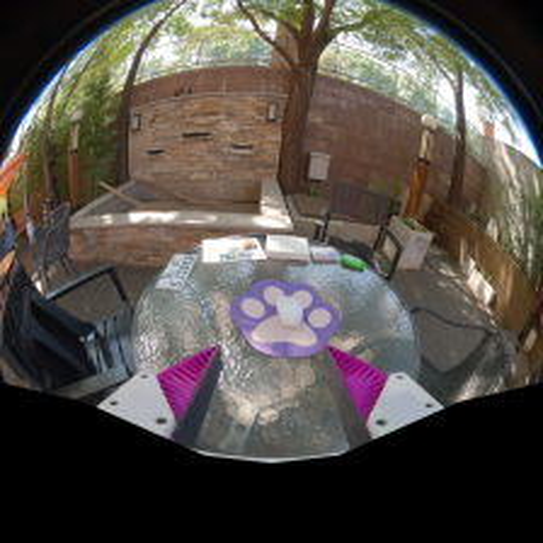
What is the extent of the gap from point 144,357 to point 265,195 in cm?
218.7

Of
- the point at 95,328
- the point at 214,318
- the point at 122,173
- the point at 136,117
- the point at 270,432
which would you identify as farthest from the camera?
the point at 122,173

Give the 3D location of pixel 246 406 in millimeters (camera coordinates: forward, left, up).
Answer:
(325, 46, -244)

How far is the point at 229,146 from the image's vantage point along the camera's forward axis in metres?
2.777

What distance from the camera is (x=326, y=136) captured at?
2913 mm

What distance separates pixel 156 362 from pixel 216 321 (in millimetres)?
177

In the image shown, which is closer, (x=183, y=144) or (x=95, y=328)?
(x=95, y=328)

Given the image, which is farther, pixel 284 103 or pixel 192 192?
pixel 192 192

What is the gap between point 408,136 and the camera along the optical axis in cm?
276.9

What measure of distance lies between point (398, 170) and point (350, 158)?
1.096 m

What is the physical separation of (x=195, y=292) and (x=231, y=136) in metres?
3.000

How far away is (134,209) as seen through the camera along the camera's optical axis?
273.1 cm

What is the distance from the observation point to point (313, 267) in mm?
705

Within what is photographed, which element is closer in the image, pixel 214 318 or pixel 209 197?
pixel 214 318

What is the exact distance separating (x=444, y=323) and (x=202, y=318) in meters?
2.213

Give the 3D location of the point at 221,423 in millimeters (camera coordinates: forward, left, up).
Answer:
(289, 87, -264)

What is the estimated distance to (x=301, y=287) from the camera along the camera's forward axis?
0.613 m

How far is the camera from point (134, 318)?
43.9cm

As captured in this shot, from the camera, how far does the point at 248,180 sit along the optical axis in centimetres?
310.4

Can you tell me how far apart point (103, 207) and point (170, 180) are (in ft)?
4.200

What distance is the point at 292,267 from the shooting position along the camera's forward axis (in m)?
0.691

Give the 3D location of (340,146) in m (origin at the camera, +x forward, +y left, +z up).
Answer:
(3.014, -1.167, 2.105)

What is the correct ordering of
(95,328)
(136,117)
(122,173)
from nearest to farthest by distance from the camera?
(95,328) → (136,117) → (122,173)
